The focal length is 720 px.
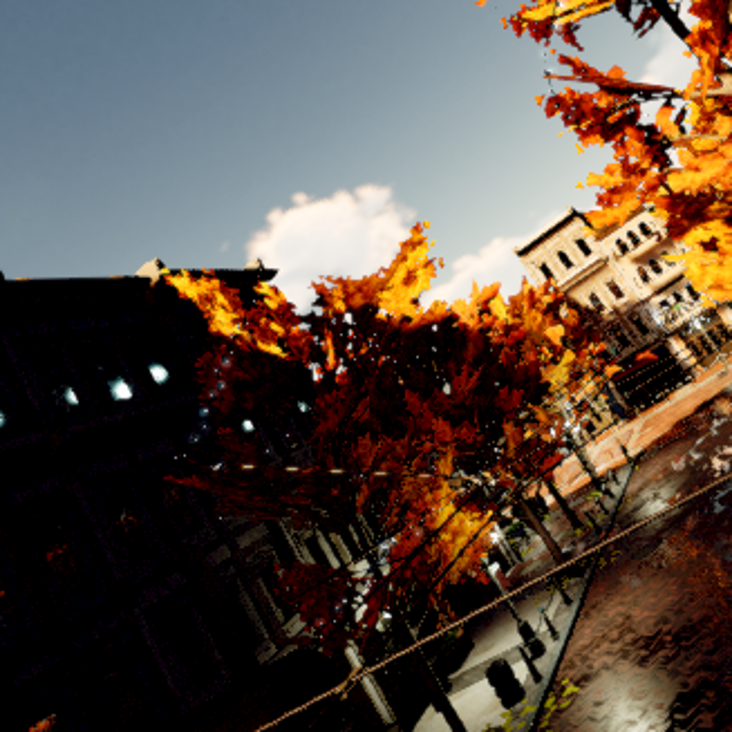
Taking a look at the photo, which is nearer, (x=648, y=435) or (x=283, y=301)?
(x=283, y=301)

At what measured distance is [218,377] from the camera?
1560cm

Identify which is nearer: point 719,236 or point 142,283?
point 719,236

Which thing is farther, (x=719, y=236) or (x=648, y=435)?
(x=648, y=435)

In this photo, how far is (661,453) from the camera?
3303 cm

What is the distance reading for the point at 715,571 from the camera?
17091 millimetres

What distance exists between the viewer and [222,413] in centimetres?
1658

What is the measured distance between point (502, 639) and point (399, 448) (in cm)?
836

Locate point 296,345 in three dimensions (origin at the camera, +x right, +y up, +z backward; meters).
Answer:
(-1.45, 0.52, -15.62)

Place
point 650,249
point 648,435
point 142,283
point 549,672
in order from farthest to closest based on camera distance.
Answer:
1. point 650,249
2. point 648,435
3. point 142,283
4. point 549,672

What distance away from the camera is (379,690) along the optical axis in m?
19.8

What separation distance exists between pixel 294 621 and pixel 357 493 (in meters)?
4.89

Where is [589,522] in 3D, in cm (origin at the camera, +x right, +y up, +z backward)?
(880, -593, -2856)

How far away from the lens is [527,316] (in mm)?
32071

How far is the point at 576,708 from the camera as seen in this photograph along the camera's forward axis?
610 inches

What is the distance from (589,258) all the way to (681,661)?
39282 mm

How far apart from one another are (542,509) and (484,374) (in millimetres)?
13407

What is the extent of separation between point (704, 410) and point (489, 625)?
1834cm

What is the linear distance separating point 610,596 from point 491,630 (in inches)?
198

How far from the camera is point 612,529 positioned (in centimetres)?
2637

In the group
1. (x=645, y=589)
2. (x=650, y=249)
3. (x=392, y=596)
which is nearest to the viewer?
(x=392, y=596)

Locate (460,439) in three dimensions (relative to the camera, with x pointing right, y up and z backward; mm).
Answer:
(2993, -2171, -22745)

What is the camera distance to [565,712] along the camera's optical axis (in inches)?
616
